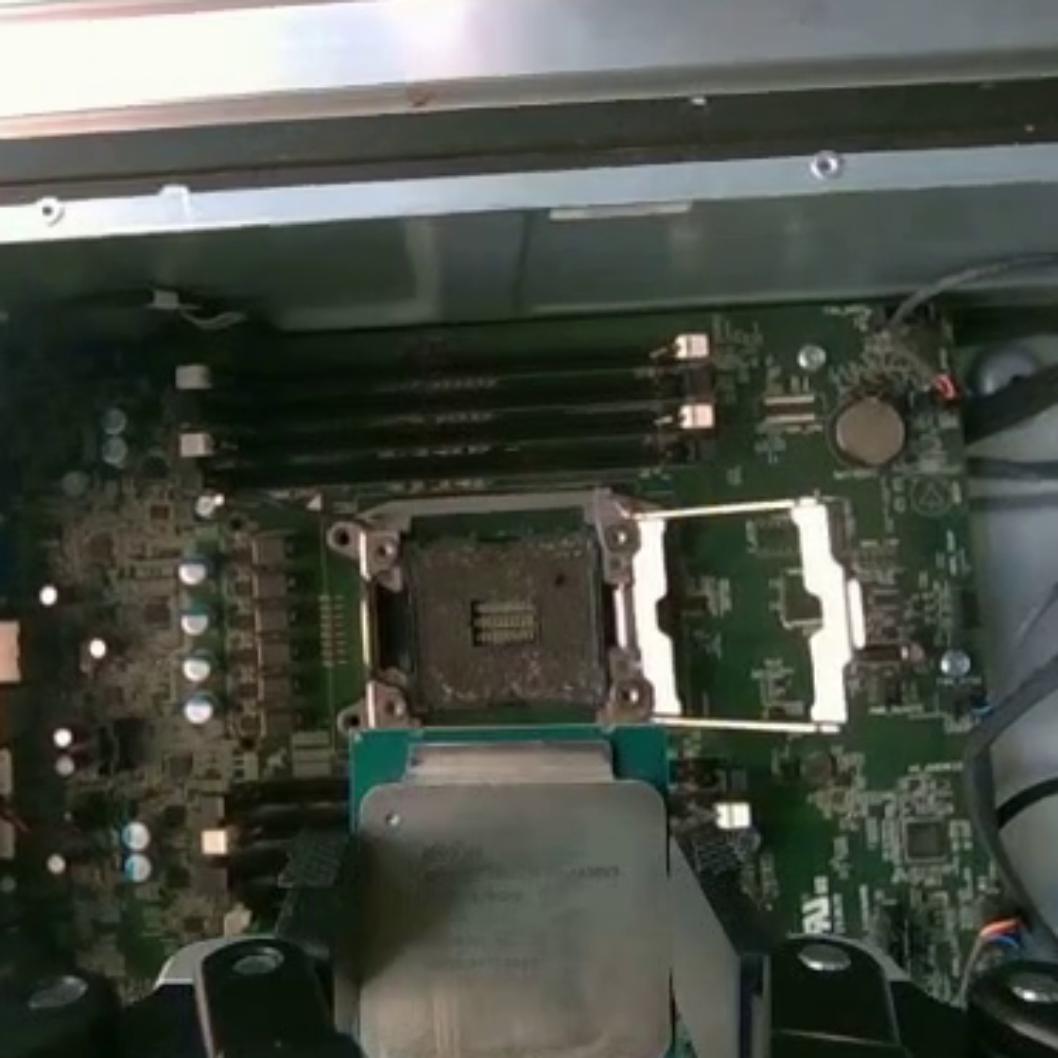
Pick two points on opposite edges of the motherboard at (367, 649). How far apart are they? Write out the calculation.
Actual size ≈ 28.0 cm
Endpoints: (21, 649), (968, 649)
Size in pixels = 968 − 21 = 947 px
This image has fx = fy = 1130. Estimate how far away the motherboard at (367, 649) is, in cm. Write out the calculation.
Distance from the camera = focal length × actual size ÷ size in pixels = 1130 × 28.0 ÷ 947 = 33.4 cm
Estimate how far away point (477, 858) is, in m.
0.157
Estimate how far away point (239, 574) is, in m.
0.342
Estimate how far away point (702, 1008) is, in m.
0.132
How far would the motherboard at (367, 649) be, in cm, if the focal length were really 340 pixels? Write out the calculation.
Distance from the camera = focal length × actual size ÷ size in pixels = 340 × 28.0 ÷ 947 = 10.1 cm
